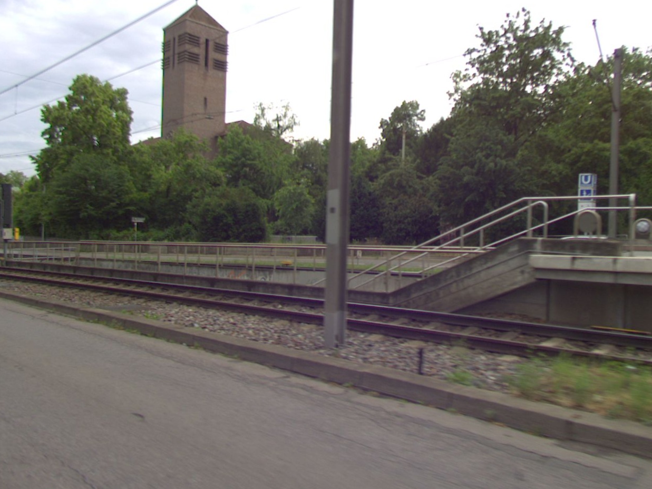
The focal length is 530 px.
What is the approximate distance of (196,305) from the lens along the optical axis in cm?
1057

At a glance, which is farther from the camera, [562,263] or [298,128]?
[298,128]

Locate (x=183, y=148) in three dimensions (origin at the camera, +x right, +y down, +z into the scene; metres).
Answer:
(-14.77, -9.76, 55.63)

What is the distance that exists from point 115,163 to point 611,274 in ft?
208

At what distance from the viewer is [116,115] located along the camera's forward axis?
6578 centimetres

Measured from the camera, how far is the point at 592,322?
8162 millimetres

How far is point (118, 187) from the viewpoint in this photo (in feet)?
176

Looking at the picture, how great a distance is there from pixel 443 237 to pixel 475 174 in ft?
70.2

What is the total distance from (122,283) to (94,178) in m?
39.0

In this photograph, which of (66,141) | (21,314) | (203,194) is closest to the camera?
(21,314)

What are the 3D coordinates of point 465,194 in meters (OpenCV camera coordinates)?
(8.00, -2.79, 29.72)

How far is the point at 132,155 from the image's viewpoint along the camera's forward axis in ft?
185

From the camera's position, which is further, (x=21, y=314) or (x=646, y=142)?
(x=646, y=142)

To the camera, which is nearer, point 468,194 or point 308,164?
point 468,194

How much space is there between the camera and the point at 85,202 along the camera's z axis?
50.7 meters

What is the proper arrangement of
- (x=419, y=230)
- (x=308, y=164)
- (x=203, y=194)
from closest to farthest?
(x=419, y=230) < (x=203, y=194) < (x=308, y=164)

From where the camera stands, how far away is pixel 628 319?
25.8 ft

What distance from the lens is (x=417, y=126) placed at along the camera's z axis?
2190 inches

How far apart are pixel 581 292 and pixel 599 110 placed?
1019 inches

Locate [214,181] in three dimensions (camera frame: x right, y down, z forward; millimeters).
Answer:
(-11592, -6450, 55685)

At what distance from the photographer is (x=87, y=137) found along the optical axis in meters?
56.3

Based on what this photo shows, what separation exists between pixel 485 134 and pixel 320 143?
35.9m

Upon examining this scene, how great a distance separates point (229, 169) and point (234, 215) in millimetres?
19784
